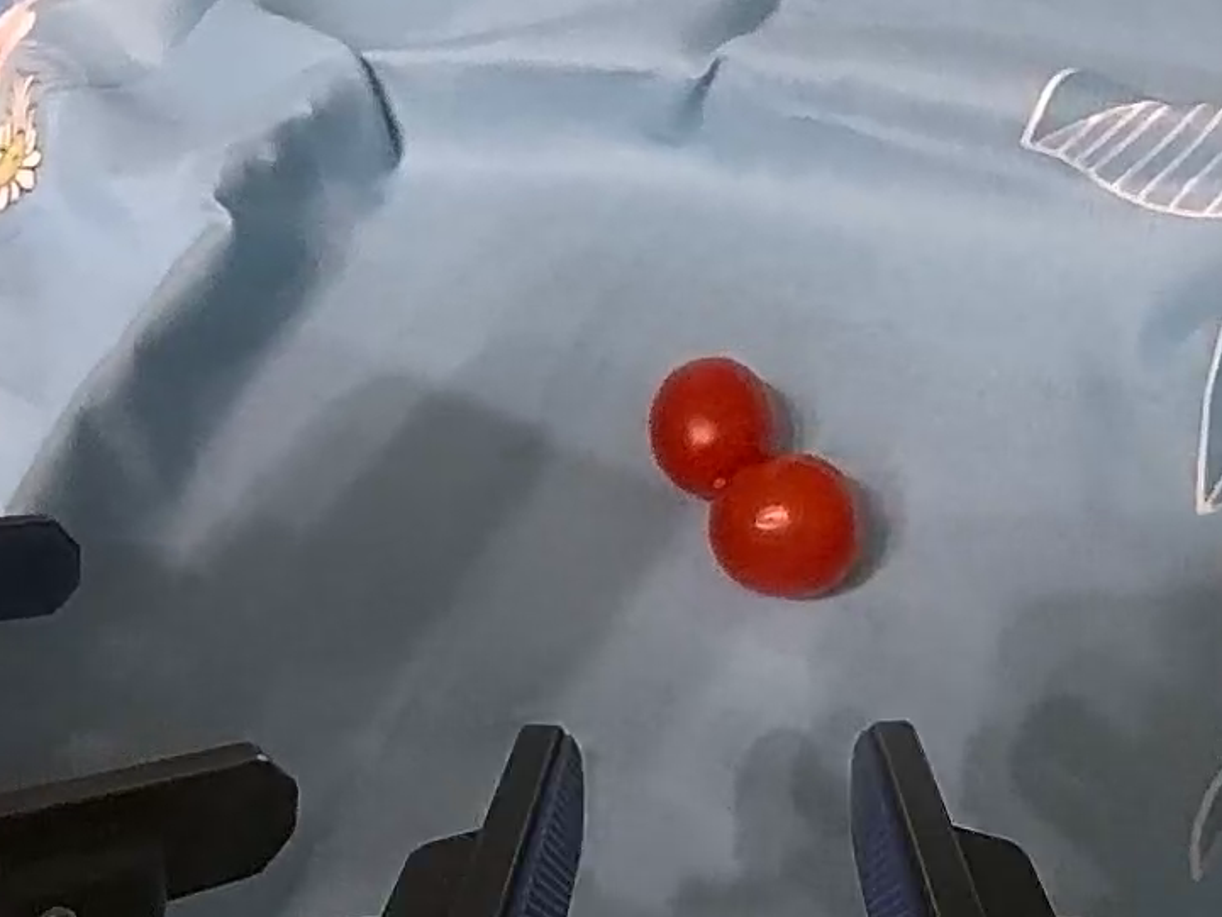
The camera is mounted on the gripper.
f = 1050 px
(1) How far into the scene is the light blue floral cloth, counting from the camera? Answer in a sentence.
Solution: The depth is 0.231m.
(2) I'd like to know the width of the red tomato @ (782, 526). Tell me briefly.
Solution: Approximately 0.028m.
